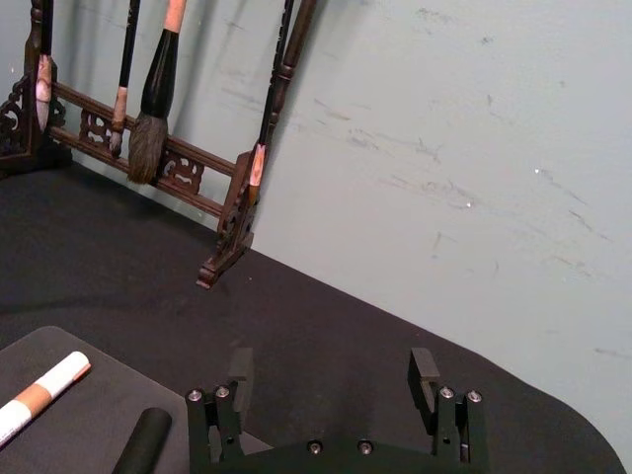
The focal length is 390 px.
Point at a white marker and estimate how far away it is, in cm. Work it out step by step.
Position in the image: (25, 407)
Endpoints: (29, 386), (47, 406)
Size in pixels = √((47 − 29)² + (406 − 386)²) = 27 px
Actual size ≈ 1.5 cm
Depth = focal length × actual size / size in pixels = 390 × 1.5 / 27 = 21.7 cm
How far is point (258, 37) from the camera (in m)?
0.370
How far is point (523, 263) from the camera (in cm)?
37.1
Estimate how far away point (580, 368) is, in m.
0.391
